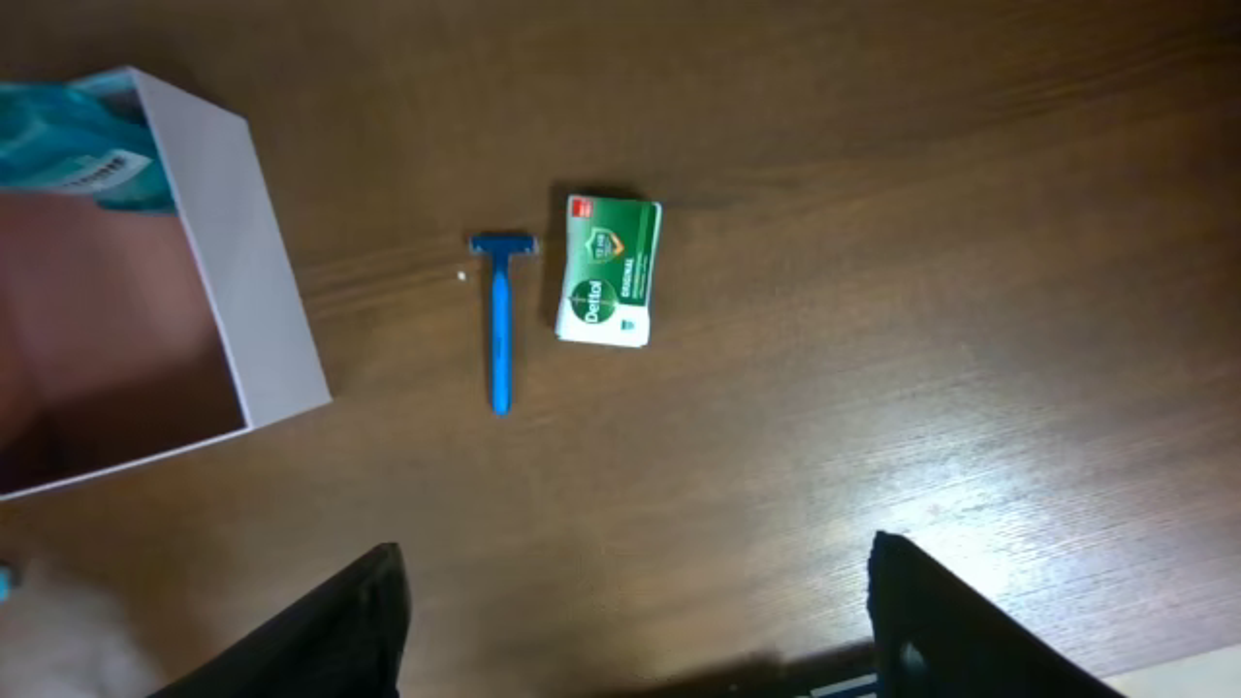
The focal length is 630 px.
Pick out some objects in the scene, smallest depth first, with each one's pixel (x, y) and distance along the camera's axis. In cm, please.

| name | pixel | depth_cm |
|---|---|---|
| green soap box | [611, 247] | 37.6 |
| blue razor | [499, 247] | 39.6 |
| white open box | [127, 340] | 41.6 |

